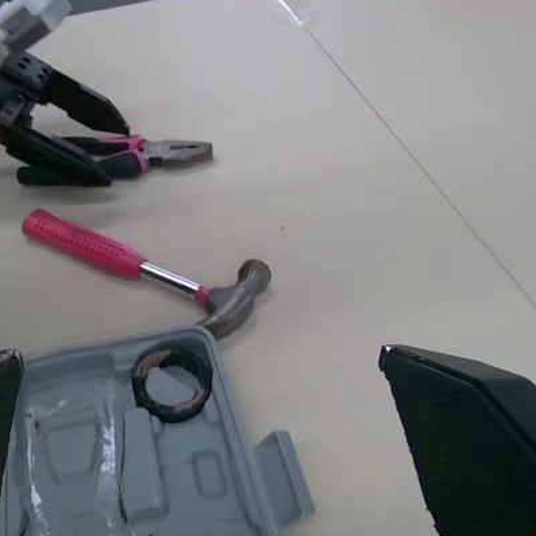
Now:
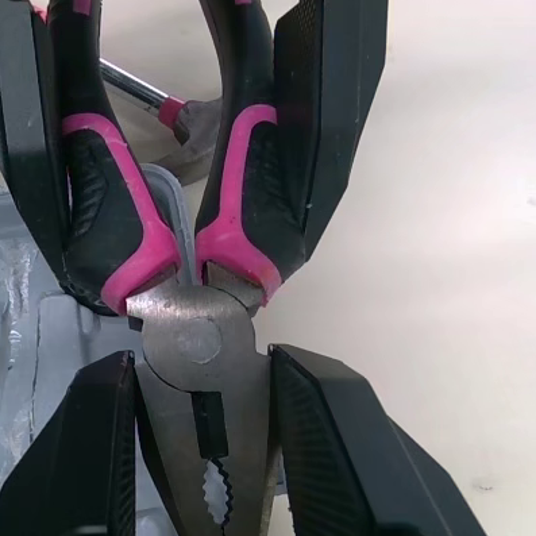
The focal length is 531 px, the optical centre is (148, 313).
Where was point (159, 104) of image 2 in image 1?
[194, 291]
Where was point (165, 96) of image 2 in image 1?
[198, 285]
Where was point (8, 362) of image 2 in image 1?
[102, 457]
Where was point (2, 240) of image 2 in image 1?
[93, 380]
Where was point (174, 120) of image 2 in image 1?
[205, 300]
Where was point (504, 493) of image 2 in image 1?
hidden
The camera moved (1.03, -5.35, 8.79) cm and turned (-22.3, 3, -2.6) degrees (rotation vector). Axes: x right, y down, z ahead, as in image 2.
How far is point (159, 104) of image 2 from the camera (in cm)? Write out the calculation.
Match in image 1: (194, 291)
Lens distortion: small
Corrected for the turn = (194, 291) rotated by (22.3, -3, 2.6) degrees = (175, 71)
Shift in y = 71 − 104 = -33 px
Pixels from centre = 71 − 313 = -242 px
Depth = (focal length × move down − pixels from centre × move ahead) ÷ shift = (531 × (-5.35) − (-242) × 8.79) ÷ (-33) = (-2840.85 − (-2127.18)) ÷ (-33) = -713.67 ÷ (-33) = 21.6 cm
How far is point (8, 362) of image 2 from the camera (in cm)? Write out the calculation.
Match in image 1: (102, 457)
Lens distortion: small
Corrected for the turn = (102, 457) rotated by (22.3, -3, 2.6) degrees = (73, 244)
Shift in y = 244 − 362 = -118 px
Pixels from centre = 244 − 313 = -69 px
Depth = (focal length × move down − pixels from centre × move ahead) ÷ shift = (531 × (-5.35) − (-69) × 8.79) ÷ (-118) = (-2840.85 − (-606.51)) ÷ (-118) = -2234.34 ÷ (-118) = 18.9 cm
